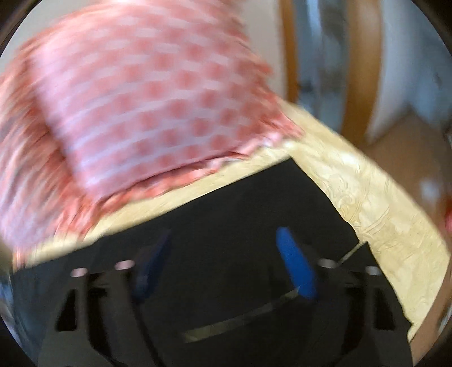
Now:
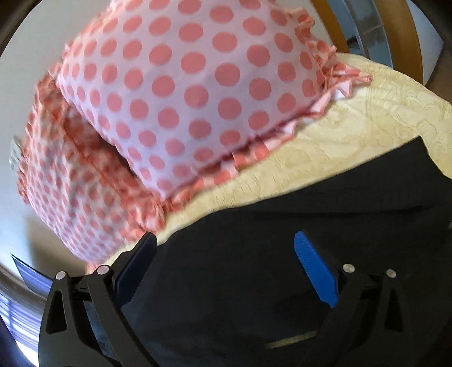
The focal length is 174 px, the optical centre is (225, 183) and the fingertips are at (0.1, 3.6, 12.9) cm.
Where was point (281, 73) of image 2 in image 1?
[223, 117]
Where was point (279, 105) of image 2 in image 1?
[213, 143]
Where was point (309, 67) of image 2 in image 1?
[248, 116]
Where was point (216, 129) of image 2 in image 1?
[156, 151]
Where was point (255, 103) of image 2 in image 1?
[194, 137]
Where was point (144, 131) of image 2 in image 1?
[95, 138]
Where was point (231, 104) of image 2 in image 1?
[174, 134]
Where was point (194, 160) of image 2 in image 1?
[131, 173]
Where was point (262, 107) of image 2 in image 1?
[199, 142]
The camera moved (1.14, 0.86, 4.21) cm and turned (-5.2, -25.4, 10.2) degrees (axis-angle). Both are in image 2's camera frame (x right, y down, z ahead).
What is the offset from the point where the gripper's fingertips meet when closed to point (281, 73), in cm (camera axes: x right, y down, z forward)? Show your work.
In image 1: (223, 117)
Lens distortion: too large to triangulate
Estimated depth ≈ 17.3 cm
Right of the camera ≈ 6.9 cm
Down from the camera ≈ -13.3 cm
Offset = (right, down, depth) - fingertips = (6.9, -13.3, 17.3) - (0.1, 3.6, 12.9) = (6.8, -16.9, 4.4) cm
Is that point where the fingertips would close? no
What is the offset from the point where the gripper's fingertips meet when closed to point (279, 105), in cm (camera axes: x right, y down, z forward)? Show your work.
In image 1: (213, 143)
Lens distortion: too large to triangulate
Estimated depth ≈ 19.7 cm
Right of the camera ≈ 6.9 cm
Down from the camera ≈ -9.9 cm
Offset = (right, down, depth) - fingertips = (6.9, -9.9, 19.7) - (0.1, 3.6, 12.9) = (6.8, -13.5, 6.8) cm
Is that point where the fingertips would close? no
